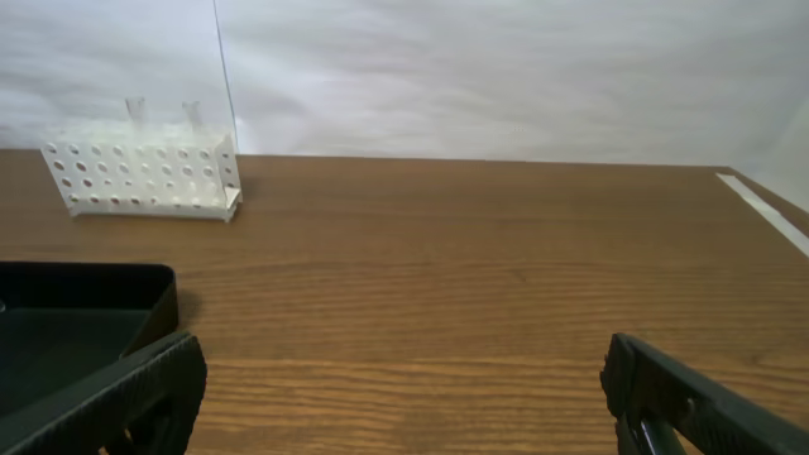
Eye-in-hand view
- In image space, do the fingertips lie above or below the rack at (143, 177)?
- The fingertips appear below the rack at (143, 177) in the image.
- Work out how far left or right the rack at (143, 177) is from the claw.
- Estimate: 29.7 centimetres to the left.
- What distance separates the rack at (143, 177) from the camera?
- I'd say 43.4 centimetres.
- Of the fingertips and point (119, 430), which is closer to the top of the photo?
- The fingertips are nearer the top of the photo than point (119, 430).
